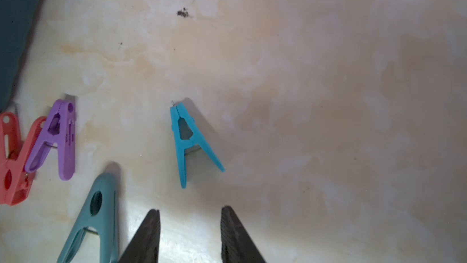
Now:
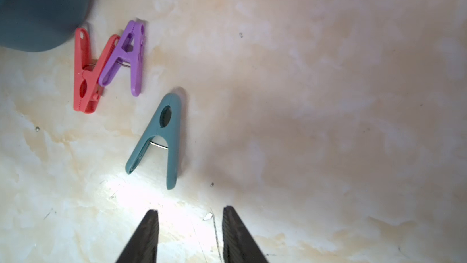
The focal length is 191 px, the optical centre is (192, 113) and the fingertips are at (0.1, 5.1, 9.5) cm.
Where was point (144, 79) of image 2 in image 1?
[77, 158]
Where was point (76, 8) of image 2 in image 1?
out of view
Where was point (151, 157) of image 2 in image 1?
[89, 244]
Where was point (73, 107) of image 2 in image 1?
out of view
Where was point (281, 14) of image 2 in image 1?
[210, 79]
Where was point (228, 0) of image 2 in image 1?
[157, 68]
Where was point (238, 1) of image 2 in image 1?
[166, 69]
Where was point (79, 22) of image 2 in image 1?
[3, 106]
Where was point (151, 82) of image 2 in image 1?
[85, 160]
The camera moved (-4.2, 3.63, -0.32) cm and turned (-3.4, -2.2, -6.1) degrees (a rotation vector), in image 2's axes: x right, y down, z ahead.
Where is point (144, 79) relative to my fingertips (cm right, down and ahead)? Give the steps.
In image 1: (77, 158)
Lens distortion: small
With the camera's turn undone = (77, 158) rotated by (3.4, 2.2, 6.1) degrees = (84, 134)
Disparity in x = 84 - 144 = -60 px
Pixels from centre = 84 - 192 = -108 px
Depth = (focal length × move right - pixels from centre × move ahead) / disparity = (191 × (-4.2) - (-108) × (-0.32)) / (-60) = (-802.2 - 34.56) / (-60) = -836.76 / (-60) = 13.9 cm
Right of the camera ≈ -3.4 cm
Down from the camera ≈ -2.3 cm
Offset = (right, down, depth) - fingertips = (-3.4, -2.3, 13.9) - (0.1, 5.1, 9.5) = (-3.5, -7.4, 4.4) cm
Would the fingertips close on that exact spot? no
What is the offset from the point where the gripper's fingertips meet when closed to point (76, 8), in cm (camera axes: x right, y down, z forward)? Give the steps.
In image 1: out of view, so can't triangulate
Depth by eye ≈ 12.7 cm
Right of the camera ≈ -7.7 cm
Down from the camera ≈ -6.5 cm
Offset = (right, down, depth) - fingertips = (-7.7, -6.5, 12.7) - (0.1, 5.1, 9.5) = (-7.8, -11.6, 3.2) cm
Would the fingertips close on that exact spot? no
